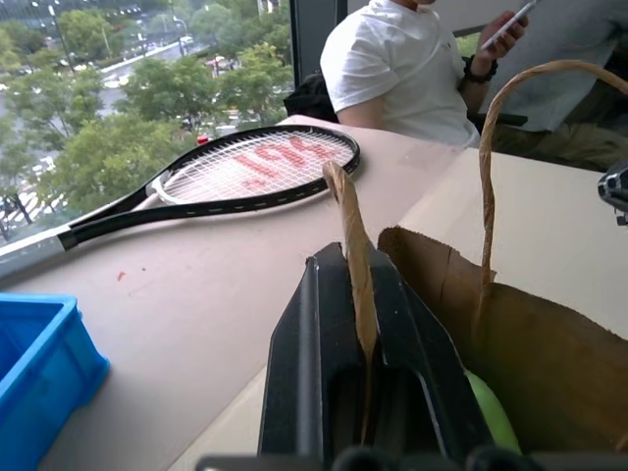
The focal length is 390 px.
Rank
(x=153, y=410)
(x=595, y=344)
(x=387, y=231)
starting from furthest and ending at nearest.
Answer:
(x=153, y=410)
(x=387, y=231)
(x=595, y=344)

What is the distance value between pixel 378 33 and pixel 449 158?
438 mm

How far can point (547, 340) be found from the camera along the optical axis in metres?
0.177

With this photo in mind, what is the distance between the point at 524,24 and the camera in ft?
2.835

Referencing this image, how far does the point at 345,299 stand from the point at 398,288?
0.035ft

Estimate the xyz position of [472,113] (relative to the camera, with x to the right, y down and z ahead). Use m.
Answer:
(0.486, -0.376, 1.168)

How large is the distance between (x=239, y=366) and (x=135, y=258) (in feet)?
0.691

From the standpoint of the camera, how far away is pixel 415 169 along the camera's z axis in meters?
0.602

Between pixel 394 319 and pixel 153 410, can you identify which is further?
pixel 153 410

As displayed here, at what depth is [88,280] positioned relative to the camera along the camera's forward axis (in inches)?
16.53

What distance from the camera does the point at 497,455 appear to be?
0.049 meters

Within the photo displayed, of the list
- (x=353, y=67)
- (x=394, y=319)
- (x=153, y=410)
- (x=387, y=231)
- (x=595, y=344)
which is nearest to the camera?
(x=394, y=319)

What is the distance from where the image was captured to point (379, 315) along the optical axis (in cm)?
6.5

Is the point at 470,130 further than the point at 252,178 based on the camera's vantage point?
Yes

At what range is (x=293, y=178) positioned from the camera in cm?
56.4

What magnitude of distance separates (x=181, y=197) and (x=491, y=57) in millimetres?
854

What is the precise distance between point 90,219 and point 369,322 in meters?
0.503

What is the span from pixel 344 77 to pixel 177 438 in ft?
2.657

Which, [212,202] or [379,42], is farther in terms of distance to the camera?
[379,42]

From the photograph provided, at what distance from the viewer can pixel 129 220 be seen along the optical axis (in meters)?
0.477

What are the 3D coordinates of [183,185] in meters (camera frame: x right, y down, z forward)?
(-0.186, -0.072, 0.549)

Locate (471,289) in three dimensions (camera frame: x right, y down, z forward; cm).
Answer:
(8.2, 2.8, 19.8)

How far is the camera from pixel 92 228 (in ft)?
1.515
